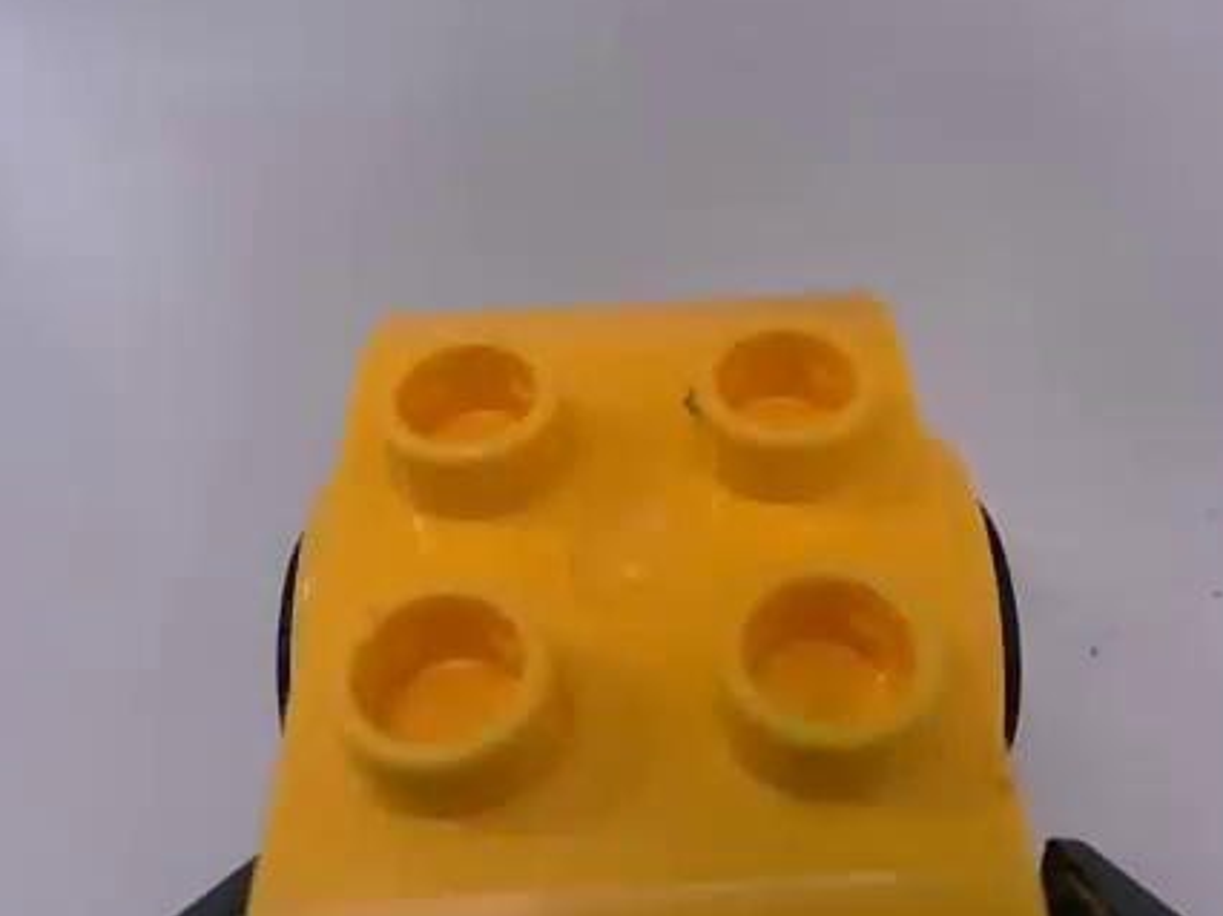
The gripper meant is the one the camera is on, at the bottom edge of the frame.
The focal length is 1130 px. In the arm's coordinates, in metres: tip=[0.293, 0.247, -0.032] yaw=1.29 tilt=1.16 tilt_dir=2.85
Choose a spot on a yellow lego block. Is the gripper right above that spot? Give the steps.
Yellow lego block: pixel (650, 857)
Where the gripper would land: (677, 911)
Offset right in the picture ≈ -0.003 m
Offset up in the picture ≈ -0.009 m, ignoring height (the point only appears above the landing spot because of the viewpoint)
Picture right, in the arm's axes = (cos(yaw), sin(yaw)) = (cos(1.29), sin(1.29)) = (0.277, 0.961)
Picture up, in the arm's axes = (-sin(yaw), cos(yaw)) = (-0.961, 0.277)
Move = offset right * picture right + offset up * picture up = -0.003 * (0.277, 0.961) + (-0.009) * (-0.961, 0.277) = (0.008, -0.005) m
Goal = tip + move = (0.293, 0.247) + (0.008, -0.005) = (0.301, 0.242) m
Length of the move = sqrt(0.008^2 + (-0.005)^2) = 0.009 m
Lined up (within 0.02 m)? 0.009 < 0.02, so yes
